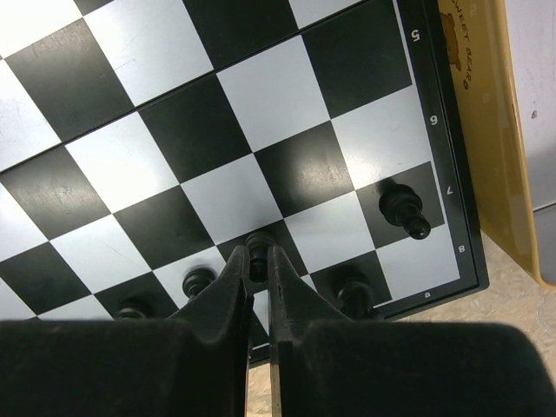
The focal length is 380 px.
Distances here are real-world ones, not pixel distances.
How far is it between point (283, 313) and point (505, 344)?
5.2 centimetres

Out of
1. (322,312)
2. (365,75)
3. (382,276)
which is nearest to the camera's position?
(322,312)

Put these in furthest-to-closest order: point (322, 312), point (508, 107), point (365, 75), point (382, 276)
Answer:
1. point (382, 276)
2. point (365, 75)
3. point (508, 107)
4. point (322, 312)

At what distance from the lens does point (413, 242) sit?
0.554 feet

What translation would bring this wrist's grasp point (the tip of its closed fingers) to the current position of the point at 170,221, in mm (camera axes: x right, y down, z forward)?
(-37, -12, 6)

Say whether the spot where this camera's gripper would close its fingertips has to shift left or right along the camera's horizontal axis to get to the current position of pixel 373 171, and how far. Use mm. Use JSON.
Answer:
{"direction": "right", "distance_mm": 45}

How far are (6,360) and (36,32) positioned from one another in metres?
0.127

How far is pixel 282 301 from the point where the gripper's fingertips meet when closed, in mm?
62

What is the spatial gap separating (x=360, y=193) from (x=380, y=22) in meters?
0.063

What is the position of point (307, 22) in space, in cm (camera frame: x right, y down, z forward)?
(1.0, -6.2, 12.6)

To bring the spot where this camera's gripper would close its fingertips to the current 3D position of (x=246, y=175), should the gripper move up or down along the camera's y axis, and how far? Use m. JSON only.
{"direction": "up", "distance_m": 0.030}

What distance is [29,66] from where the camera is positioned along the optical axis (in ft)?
0.408

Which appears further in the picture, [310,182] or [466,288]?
[466,288]

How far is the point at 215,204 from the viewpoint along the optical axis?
0.153m

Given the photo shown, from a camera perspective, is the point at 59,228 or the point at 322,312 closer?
the point at 322,312

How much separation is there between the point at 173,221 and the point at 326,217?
0.209 feet

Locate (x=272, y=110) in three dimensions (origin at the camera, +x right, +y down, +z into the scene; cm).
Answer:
(-0.2, -3.6, 13.8)

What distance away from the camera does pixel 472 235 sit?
6.68 inches

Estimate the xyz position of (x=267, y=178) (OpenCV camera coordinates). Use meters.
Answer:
(-0.004, -0.012, 0.150)

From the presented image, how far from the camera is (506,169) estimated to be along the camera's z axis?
5.00 inches

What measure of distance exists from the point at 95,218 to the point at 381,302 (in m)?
0.136

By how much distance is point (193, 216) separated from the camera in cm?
15.5

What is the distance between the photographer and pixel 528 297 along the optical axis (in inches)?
8.29

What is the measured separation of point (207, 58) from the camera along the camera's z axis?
0.421 ft

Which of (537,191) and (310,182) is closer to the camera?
(310,182)

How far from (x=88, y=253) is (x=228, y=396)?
0.123 m

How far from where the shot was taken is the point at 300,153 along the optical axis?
146mm
